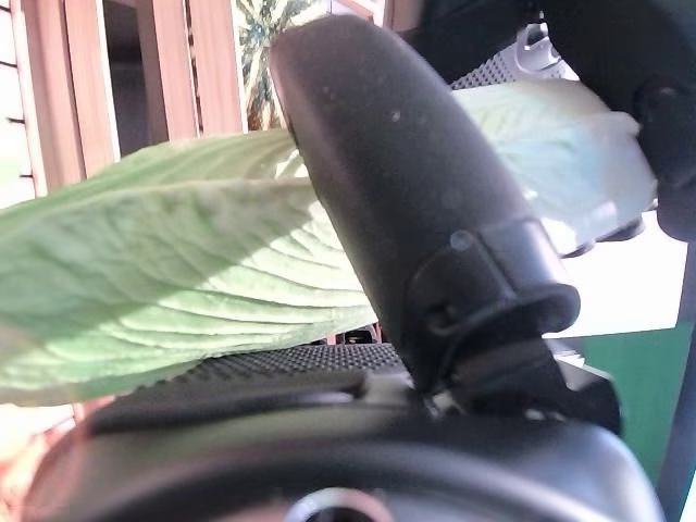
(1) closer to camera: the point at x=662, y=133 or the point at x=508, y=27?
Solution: the point at x=662, y=133
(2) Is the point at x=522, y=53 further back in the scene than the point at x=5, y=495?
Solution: no
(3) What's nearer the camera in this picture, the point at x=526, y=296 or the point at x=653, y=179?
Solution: the point at x=526, y=296
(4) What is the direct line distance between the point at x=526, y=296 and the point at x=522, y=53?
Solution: around 16.2 cm
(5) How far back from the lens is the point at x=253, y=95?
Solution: around 43.1 cm
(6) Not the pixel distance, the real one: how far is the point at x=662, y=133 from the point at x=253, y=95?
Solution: around 42.3 cm
